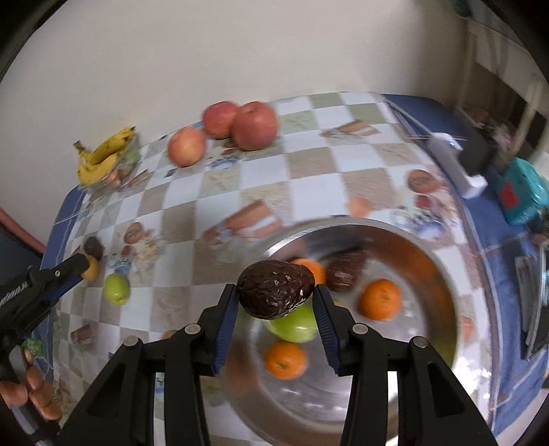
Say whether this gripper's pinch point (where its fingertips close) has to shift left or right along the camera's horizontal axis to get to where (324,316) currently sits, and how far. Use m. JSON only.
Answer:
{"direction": "right", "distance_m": 0.024}

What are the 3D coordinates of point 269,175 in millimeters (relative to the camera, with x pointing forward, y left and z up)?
(283, 6, 83)

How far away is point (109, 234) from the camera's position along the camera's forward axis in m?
0.321

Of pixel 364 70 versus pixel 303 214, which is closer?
pixel 303 214

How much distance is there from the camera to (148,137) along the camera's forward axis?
0.432 m

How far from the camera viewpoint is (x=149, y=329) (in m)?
0.223

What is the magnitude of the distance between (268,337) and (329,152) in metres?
0.254

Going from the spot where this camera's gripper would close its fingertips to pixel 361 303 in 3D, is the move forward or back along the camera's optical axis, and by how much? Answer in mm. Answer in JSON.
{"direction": "forward", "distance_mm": 46}

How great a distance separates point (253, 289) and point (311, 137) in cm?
29.0

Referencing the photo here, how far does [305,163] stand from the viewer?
27.9cm

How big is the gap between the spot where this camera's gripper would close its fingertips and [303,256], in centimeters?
9.4

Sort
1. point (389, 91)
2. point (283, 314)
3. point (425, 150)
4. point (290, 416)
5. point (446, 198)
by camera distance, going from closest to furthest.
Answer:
point (283, 314) < point (290, 416) < point (446, 198) < point (425, 150) < point (389, 91)

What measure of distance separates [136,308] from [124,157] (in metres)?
0.341

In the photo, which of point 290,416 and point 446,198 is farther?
point 446,198

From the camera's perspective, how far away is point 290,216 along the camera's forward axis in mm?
249

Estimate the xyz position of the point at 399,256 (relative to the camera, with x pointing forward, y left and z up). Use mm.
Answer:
(189, -130, -21)

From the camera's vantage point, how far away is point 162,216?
0.300 meters

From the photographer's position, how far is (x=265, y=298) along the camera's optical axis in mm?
110

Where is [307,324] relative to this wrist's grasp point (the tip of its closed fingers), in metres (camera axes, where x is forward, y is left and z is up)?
(0.039, -0.028, -0.039)

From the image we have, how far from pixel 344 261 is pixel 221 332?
142 millimetres

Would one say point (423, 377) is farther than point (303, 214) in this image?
No

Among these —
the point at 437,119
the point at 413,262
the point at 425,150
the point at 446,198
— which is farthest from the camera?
the point at 437,119

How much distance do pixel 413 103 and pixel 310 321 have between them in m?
0.501

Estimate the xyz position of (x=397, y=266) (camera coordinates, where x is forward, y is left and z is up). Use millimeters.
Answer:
(192, -130, -31)

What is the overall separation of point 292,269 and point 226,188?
8.13 inches

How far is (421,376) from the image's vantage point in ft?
0.149

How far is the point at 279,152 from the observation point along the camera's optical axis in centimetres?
30.8
